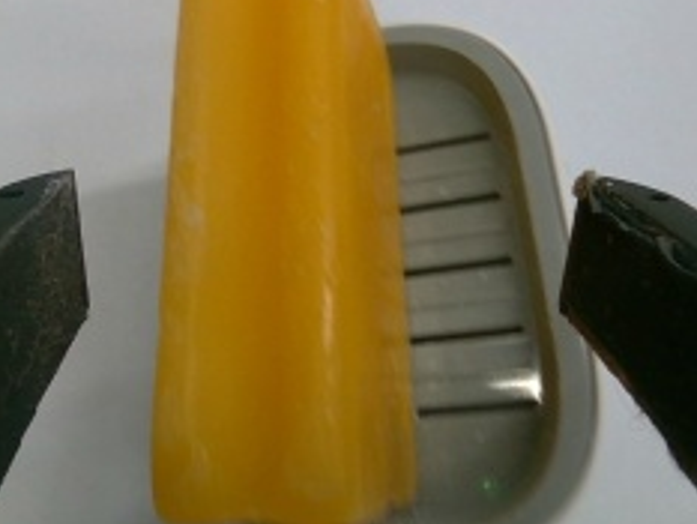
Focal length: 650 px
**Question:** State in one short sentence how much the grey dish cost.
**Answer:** I can't tell what the dish cost from a photo.

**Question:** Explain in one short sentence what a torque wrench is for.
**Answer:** A torque wrench tightens bolts or nuts to a set amount of torque.

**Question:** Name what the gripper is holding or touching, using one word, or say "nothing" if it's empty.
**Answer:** Nothing

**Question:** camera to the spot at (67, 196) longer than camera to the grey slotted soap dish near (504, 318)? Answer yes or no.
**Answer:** no

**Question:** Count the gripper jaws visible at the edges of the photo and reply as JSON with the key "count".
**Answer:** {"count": 2}

